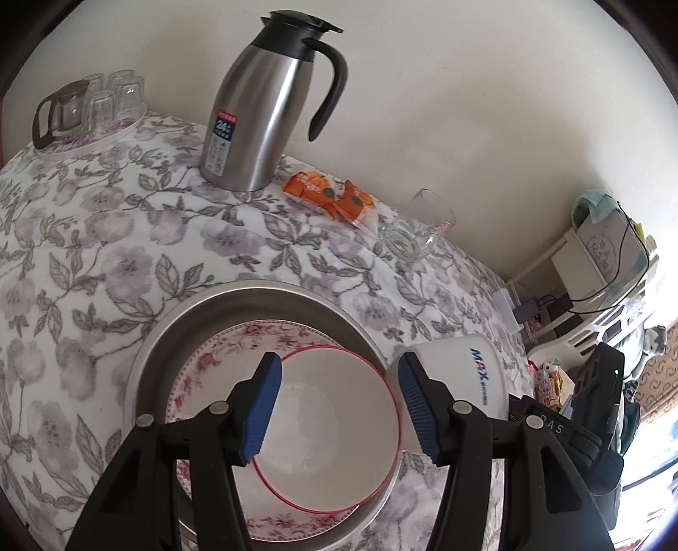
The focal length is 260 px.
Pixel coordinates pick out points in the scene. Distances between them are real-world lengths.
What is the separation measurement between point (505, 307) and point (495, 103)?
473mm

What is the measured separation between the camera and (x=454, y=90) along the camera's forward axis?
35.1 cm

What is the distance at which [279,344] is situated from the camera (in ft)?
0.69

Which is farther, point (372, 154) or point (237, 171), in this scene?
point (372, 154)

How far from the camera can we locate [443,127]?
16.56 inches

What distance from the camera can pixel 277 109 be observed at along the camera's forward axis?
269mm

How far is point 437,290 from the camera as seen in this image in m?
0.45

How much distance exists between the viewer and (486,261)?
683mm

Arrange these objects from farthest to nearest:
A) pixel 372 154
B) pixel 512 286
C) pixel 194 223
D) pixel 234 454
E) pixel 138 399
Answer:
pixel 512 286 > pixel 372 154 > pixel 194 223 > pixel 138 399 > pixel 234 454

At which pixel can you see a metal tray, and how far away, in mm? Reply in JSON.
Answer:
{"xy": [170, 331], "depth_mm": 152}

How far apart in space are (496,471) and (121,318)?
1.846 feet

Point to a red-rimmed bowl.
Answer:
(335,428)

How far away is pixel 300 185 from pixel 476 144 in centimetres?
39.1

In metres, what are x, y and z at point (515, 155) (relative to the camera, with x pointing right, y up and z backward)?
(0.403, 0.310, -0.429)

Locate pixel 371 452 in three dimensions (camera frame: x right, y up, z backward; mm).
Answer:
(24, -114, -157)

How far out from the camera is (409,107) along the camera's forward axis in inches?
15.67

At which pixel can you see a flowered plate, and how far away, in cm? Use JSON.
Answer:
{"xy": [212, 360], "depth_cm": 17.2}

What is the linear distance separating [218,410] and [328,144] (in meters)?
0.53

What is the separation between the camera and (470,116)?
1.275 feet

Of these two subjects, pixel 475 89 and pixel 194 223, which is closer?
pixel 194 223
